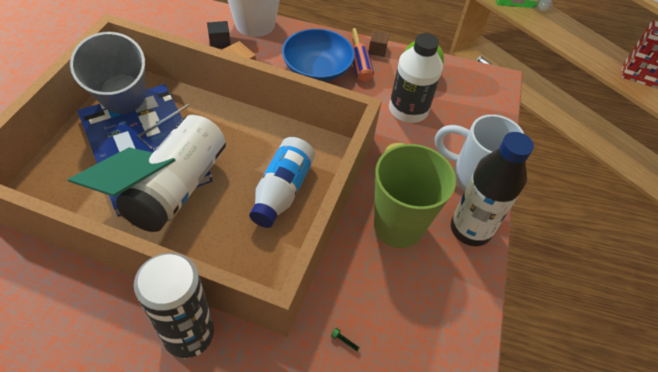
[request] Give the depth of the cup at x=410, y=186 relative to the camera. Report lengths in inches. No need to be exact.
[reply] approximately 25 in
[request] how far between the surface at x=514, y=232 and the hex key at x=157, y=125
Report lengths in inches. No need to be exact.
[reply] approximately 46 in
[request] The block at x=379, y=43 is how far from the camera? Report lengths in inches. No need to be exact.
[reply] approximately 32 in
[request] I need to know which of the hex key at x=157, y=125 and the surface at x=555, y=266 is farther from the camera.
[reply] the surface at x=555, y=266
